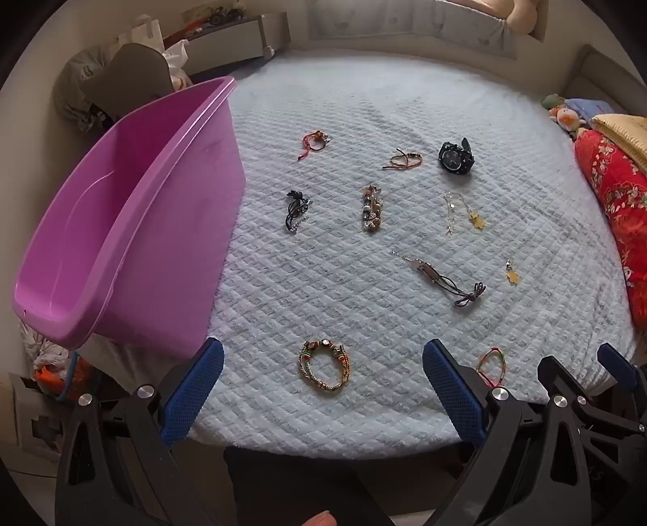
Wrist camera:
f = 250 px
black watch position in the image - (456, 157)
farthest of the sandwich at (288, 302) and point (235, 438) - no sandwich in view
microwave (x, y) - microwave not found
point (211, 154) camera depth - 236 mm
